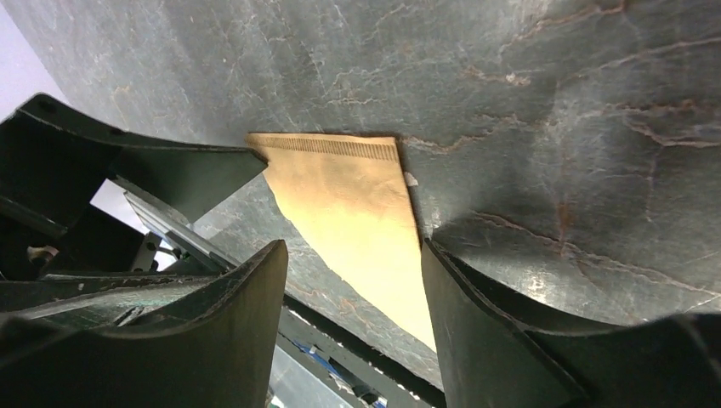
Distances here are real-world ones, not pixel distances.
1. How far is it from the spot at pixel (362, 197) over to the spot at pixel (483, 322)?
0.093 m
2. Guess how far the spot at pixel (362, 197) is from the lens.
0.162 m
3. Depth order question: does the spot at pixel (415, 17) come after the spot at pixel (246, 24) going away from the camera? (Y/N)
N
